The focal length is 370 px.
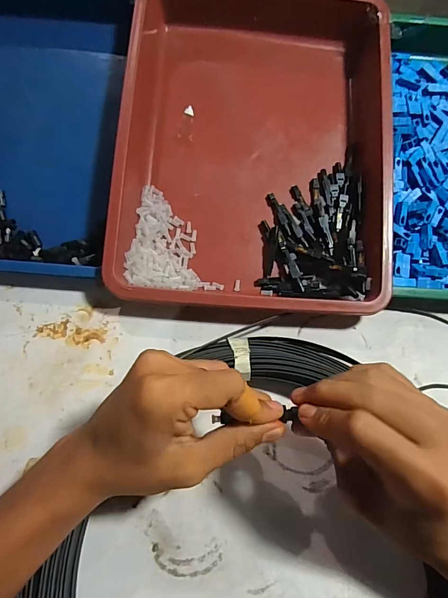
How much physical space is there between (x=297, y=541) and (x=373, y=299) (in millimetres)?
209

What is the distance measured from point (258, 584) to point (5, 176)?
0.438m

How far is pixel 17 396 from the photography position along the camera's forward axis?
0.318 meters

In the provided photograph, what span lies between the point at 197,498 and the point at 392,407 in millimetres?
167

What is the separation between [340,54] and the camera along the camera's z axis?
17.17 inches

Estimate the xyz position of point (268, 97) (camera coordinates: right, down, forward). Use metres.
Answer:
(0.051, -0.229, 0.424)

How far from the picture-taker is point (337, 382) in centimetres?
21.8

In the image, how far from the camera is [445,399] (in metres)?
0.321

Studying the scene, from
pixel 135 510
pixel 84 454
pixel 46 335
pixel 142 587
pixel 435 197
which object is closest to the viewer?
pixel 84 454

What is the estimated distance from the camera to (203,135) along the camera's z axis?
416 mm

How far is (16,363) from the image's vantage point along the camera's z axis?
33.6 cm

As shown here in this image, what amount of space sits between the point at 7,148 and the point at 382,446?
1.485ft

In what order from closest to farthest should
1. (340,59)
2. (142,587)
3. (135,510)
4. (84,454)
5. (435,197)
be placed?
(84,454) < (142,587) < (135,510) < (435,197) < (340,59)

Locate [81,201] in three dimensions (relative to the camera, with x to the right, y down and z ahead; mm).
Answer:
(-152, -104, 406)

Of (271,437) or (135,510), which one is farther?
(135,510)

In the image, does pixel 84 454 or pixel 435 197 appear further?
pixel 435 197

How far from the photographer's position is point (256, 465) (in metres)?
0.298

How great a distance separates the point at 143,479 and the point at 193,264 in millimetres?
229

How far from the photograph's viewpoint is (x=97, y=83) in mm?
423

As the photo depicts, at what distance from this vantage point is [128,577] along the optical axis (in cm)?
25.5

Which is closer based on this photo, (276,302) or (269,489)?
(269,489)

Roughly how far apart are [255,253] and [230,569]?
0.274 m

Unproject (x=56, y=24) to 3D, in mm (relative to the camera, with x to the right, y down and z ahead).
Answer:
(-220, -361, 500)
